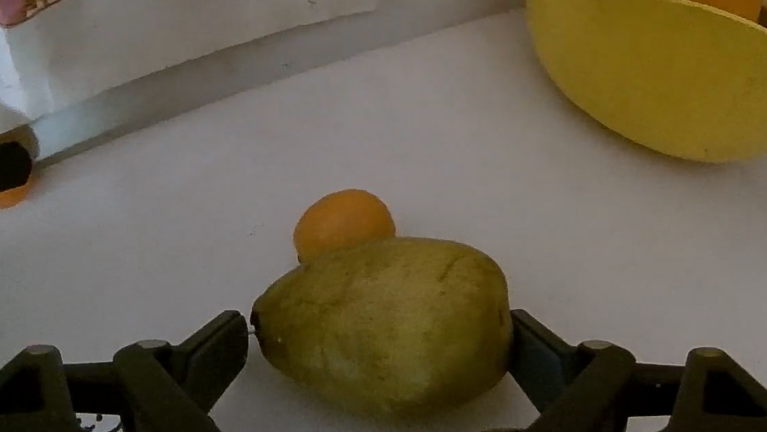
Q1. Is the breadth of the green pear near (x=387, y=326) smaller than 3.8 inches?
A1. Yep

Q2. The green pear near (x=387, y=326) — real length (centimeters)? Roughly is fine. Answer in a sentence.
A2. The estimated length of the green pear near (x=387, y=326) is 6 centimeters.

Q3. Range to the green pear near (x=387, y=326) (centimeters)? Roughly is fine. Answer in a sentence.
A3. From where the picture was taken, the green pear near (x=387, y=326) is about 12 centimeters away.

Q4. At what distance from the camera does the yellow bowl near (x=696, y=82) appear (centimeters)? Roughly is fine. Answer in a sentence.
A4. The camera is separated from the yellow bowl near (x=696, y=82) by 18 centimeters.

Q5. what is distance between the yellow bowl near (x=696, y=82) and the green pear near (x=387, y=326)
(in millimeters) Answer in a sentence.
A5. The estimated distance from the green pear near (x=387, y=326) to the yellow bowl near (x=696, y=82) is 160 millimeters.

